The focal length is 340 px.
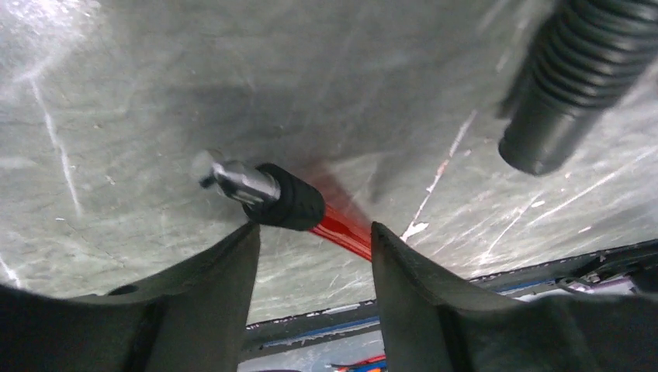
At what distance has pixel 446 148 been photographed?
0.134 metres

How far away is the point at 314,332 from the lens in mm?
339

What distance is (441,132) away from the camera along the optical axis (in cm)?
12.6

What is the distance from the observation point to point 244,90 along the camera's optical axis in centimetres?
9.1

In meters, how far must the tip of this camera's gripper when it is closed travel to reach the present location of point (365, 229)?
0.036

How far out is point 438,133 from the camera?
126 mm

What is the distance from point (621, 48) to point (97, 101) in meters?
0.129

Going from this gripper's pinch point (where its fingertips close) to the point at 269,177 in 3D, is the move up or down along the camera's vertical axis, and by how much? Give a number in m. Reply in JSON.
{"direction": "up", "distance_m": 0.020}

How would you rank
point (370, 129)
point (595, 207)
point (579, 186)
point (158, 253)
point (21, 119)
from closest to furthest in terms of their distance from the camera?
point (21, 119), point (370, 129), point (158, 253), point (579, 186), point (595, 207)

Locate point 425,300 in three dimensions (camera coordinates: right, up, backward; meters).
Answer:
(0.020, -0.023, -0.067)

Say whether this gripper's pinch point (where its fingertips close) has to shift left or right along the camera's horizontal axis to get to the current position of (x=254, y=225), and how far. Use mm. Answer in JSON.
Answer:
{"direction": "left", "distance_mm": 24}

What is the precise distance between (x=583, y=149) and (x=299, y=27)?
15.5cm

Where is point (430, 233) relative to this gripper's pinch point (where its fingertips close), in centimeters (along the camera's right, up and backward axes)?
(6.8, -1.0, -5.4)

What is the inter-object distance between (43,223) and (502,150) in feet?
0.541

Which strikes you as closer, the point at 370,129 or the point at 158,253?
the point at 370,129

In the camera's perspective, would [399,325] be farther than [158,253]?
No

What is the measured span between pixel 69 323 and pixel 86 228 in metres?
0.099

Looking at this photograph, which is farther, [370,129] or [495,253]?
[495,253]

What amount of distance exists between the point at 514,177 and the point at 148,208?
0.548 ft

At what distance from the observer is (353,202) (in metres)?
0.153

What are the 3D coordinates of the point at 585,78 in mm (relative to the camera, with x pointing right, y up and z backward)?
(67, 29, -86)

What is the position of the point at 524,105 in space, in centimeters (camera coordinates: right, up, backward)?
(6.2, 2.6, -10.5)

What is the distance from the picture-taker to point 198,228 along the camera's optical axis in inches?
5.57

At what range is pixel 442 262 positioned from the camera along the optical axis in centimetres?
25.5

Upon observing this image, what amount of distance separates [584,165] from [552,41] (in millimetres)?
117

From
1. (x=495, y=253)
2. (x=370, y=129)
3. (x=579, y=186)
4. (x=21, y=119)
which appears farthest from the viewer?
(x=495, y=253)

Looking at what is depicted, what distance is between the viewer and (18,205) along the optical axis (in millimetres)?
107
